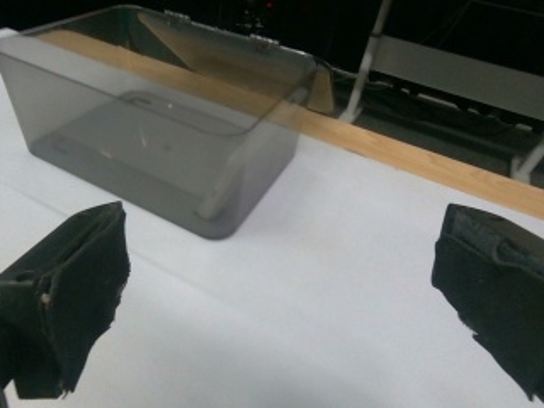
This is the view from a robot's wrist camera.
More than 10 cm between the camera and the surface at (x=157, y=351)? Yep.
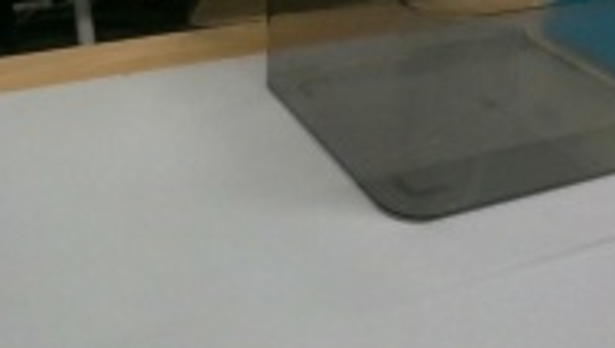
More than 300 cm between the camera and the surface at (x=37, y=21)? Nope.
